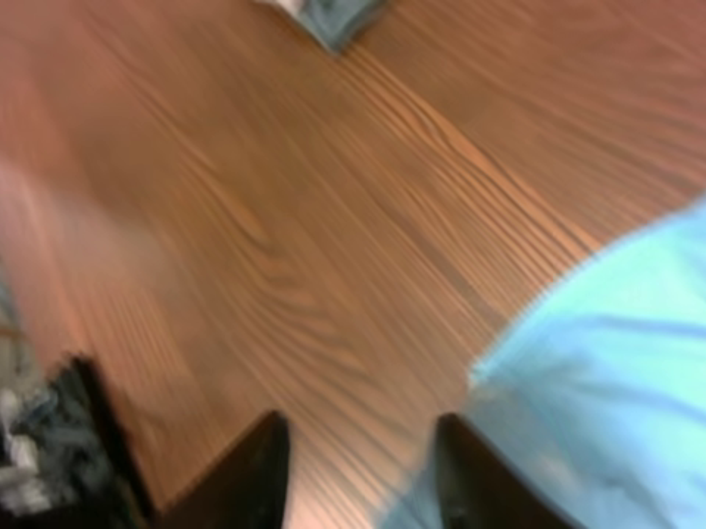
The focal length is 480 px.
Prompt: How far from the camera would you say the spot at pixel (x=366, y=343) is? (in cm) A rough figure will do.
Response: 34 centimeters

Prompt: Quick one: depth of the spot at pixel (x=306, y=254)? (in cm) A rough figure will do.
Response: 37 centimeters

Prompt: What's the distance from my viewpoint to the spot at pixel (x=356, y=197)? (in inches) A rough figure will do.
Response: 14 inches

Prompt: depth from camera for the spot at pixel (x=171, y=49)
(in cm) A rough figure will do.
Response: 50 centimeters

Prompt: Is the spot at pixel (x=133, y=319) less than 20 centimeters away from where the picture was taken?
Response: no

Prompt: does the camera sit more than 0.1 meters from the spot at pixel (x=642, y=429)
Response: yes

